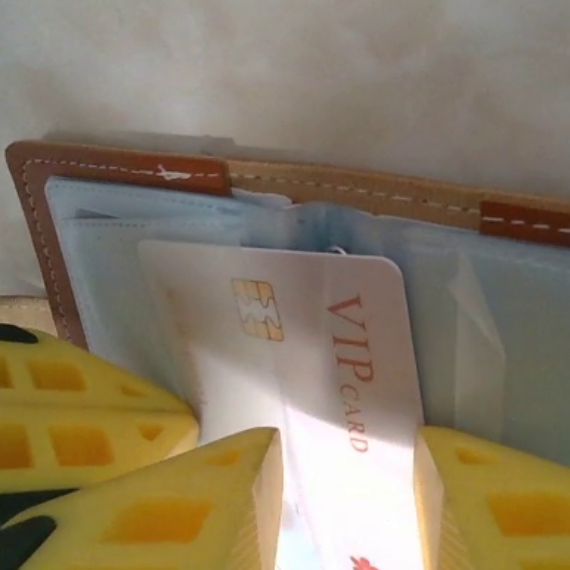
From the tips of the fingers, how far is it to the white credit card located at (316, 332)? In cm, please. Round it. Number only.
2
